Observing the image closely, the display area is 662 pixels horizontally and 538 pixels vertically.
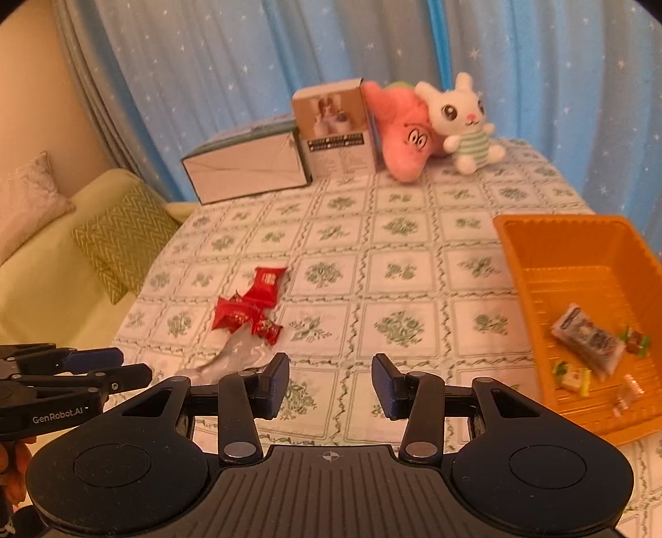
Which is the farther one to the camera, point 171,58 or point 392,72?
point 171,58

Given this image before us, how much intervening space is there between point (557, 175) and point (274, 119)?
2.062 ft

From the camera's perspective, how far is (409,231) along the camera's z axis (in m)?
0.427

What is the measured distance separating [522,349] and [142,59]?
4.807 feet

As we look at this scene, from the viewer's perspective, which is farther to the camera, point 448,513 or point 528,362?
point 528,362

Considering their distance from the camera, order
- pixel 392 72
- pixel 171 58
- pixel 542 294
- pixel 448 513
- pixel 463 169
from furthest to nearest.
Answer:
pixel 171 58
pixel 392 72
pixel 463 169
pixel 542 294
pixel 448 513

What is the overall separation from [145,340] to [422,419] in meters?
0.448

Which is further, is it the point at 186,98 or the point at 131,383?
the point at 186,98

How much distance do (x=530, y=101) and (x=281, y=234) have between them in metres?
0.697

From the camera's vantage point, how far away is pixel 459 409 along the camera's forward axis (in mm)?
82

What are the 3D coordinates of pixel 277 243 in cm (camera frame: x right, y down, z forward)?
(-8.1, -6.7, 48.0)

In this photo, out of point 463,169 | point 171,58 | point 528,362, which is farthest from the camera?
point 171,58

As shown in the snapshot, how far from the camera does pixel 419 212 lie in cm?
45.4

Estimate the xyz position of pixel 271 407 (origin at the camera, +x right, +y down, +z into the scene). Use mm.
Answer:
(-18, 37, 90)

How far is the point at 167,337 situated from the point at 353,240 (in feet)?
0.990

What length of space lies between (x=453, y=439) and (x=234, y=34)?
3.456 feet

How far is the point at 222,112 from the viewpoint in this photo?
0.914 meters

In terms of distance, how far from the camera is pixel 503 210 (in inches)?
16.33

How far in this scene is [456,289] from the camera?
34.1 centimetres

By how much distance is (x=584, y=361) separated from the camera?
228 mm

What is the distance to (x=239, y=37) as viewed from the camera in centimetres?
66.8

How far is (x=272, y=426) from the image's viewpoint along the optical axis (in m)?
0.277

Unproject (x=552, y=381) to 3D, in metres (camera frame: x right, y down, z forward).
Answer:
(0.163, 0.069, 0.176)
